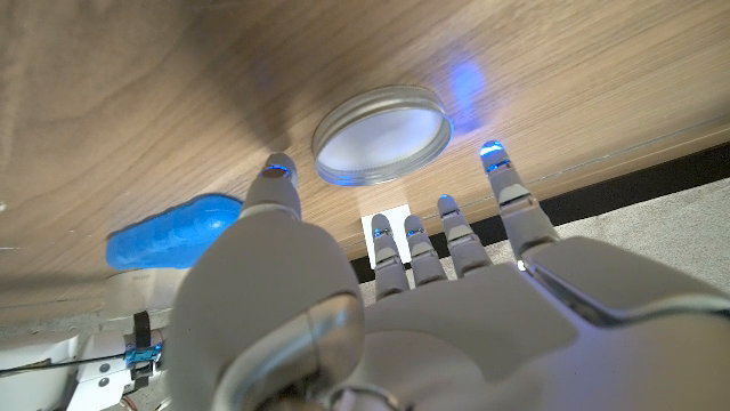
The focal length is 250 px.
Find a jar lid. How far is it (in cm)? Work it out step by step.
Pixel: (382, 135)
Edge pixels: (314, 157), (444, 114)
Size in pixels = √((444 − 314)² + (157 − 114)²) = 137 px
Real size ≈ 7.7 cm
Depth = focal length × real size ÷ size in pixels = 250 × 7.7 ÷ 137 = 14.1 cm
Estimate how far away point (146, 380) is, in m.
0.289
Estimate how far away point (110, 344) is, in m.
0.270
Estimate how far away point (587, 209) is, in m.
0.507
